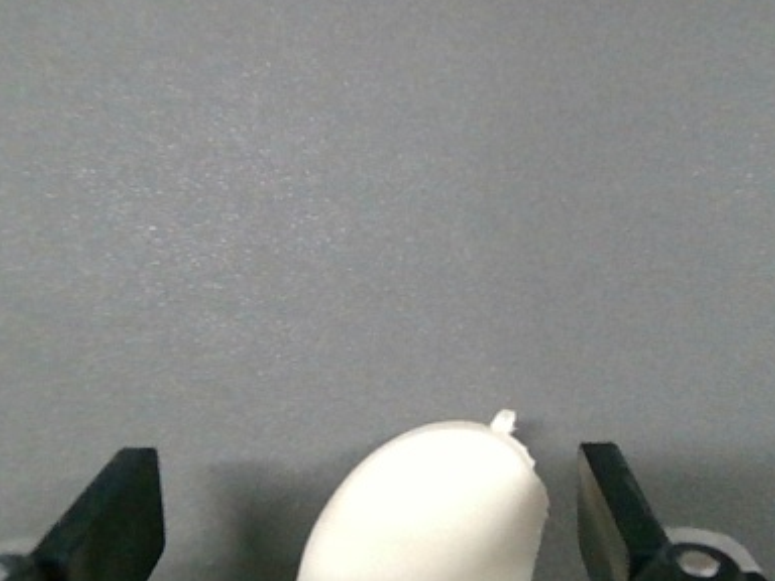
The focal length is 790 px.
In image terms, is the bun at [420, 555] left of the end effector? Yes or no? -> No
